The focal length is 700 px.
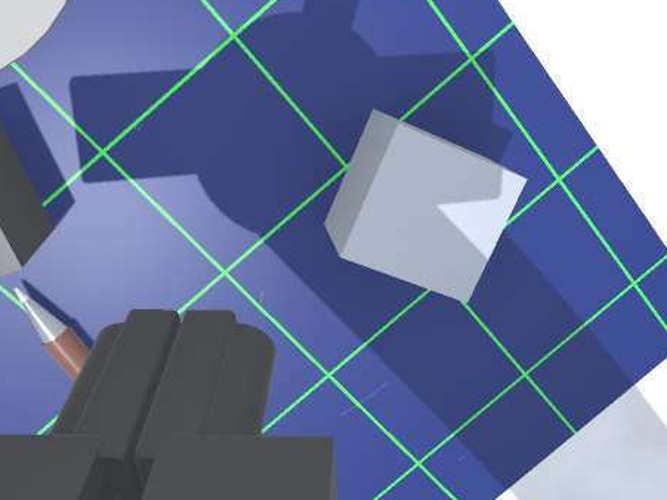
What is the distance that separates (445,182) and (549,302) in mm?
85

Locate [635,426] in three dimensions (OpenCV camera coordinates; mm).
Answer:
(124, 73, 284)

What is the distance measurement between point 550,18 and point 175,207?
137mm

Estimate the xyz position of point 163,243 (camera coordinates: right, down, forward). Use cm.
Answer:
(-5.5, -0.2, 23.1)

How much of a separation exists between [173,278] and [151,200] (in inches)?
1.07

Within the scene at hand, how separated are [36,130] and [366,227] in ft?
0.338

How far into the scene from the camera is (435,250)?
0.207m

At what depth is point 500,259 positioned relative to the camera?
25.0 cm

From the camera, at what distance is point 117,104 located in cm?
21.6

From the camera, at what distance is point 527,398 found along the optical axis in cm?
27.0

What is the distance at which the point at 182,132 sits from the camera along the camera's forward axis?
222mm

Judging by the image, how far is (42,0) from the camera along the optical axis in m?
0.201

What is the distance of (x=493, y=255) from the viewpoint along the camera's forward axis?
0.249 metres

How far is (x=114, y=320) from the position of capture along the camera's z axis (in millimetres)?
237

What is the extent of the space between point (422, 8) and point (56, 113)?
0.380 feet

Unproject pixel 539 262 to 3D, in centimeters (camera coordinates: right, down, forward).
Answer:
(7.5, 0.5, 25.3)

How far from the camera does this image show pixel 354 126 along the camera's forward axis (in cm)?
22.8
